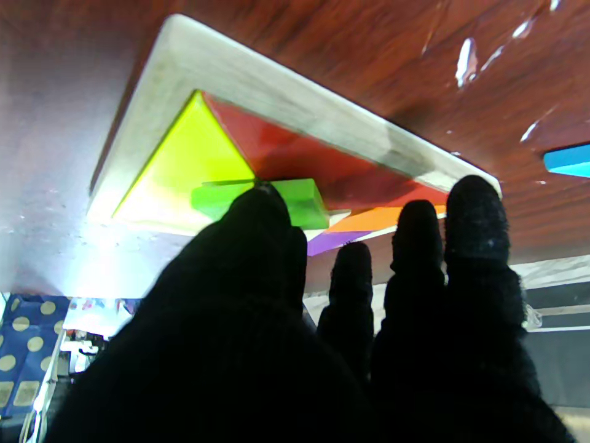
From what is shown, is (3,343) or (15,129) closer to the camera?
(15,129)

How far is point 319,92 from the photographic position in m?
0.10

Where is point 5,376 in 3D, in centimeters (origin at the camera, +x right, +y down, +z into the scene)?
(-56.1, 30.1, 69.1)

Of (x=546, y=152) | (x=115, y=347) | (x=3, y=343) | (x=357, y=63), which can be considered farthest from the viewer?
(x=3, y=343)

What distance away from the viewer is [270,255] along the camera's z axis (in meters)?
0.08

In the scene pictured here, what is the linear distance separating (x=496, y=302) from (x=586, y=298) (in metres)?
0.41

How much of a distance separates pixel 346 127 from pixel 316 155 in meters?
0.02

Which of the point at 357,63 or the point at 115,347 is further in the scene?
the point at 357,63

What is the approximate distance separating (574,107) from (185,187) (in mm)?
146

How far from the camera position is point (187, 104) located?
9.4cm

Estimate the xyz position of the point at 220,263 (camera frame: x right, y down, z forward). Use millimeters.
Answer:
(-16, 9, 75)

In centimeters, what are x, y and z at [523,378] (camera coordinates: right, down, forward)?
(5.0, 3.4, 7.0)

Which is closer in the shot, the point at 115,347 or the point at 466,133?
the point at 115,347

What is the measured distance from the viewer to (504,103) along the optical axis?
10.2 cm

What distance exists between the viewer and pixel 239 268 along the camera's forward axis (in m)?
0.07

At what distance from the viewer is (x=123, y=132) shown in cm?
11.2

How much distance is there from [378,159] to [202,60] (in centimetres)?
6.7

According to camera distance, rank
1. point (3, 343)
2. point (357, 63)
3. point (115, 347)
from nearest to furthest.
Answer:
point (115, 347)
point (357, 63)
point (3, 343)

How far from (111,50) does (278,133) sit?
4.8 cm

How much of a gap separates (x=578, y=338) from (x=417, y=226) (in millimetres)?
400

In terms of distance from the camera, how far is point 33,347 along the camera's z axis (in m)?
0.72

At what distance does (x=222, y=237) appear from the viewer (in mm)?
80

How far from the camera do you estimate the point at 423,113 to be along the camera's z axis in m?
0.11
